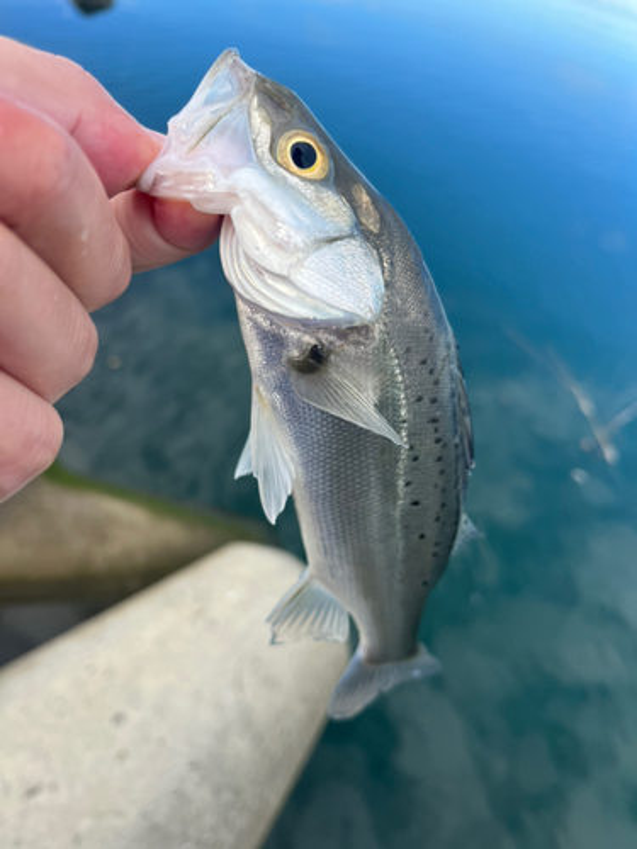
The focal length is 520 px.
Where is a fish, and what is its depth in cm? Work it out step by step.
Pixel: (332, 371)
Endpoints: (235, 50), (413, 676)
Apparent span = √((413 − 235)² + (676 − 50)²) = 651 px
Actual span ≈ 14.0 cm
Distance from the camera = focal length × actual span ÷ apparent span = 520 × 14.0 ÷ 651 = 11.2 cm
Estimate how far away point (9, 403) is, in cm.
7.6
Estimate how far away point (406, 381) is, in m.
0.113
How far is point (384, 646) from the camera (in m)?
0.161
